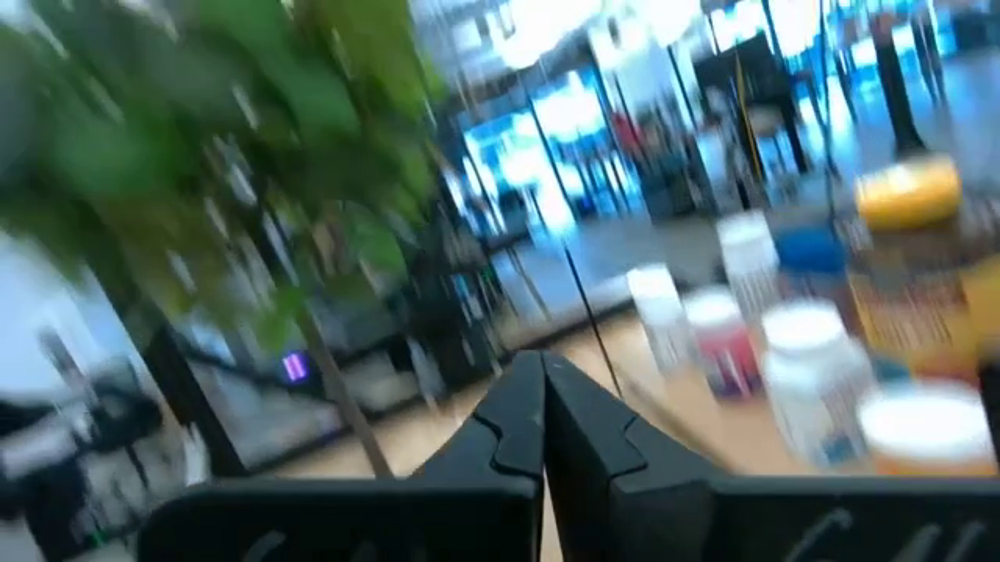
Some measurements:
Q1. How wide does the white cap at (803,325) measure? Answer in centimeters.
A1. 3.0 cm

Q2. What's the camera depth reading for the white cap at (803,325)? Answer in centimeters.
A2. Maybe 28.2 cm.

